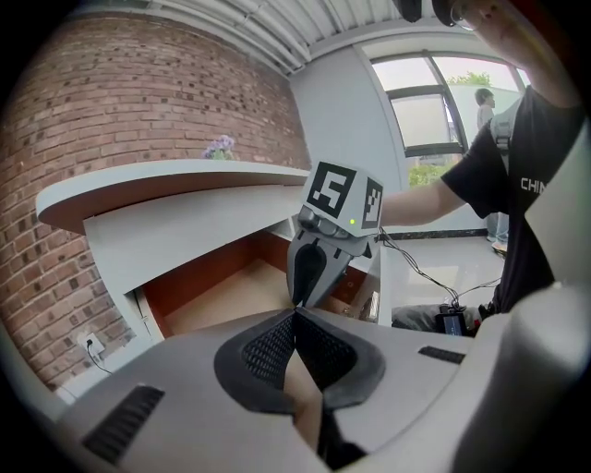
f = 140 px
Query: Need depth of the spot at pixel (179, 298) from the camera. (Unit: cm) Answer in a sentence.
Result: The spot at pixel (179, 298) sits about 21.1 cm away.
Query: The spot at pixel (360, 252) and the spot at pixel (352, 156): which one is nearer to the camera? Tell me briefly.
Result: The spot at pixel (360, 252).
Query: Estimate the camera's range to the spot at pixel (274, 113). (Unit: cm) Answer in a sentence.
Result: The spot at pixel (274, 113) sits about 118.8 cm away.
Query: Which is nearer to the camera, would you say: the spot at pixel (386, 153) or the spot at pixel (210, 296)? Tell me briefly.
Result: The spot at pixel (210, 296), I think.
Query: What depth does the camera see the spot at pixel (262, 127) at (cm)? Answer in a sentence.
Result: I'd say 105.3 cm.
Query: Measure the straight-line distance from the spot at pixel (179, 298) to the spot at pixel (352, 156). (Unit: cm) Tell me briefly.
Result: Just about 202.3 cm.
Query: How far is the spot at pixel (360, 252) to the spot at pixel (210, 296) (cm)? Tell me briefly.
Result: Just about 29.4 cm.
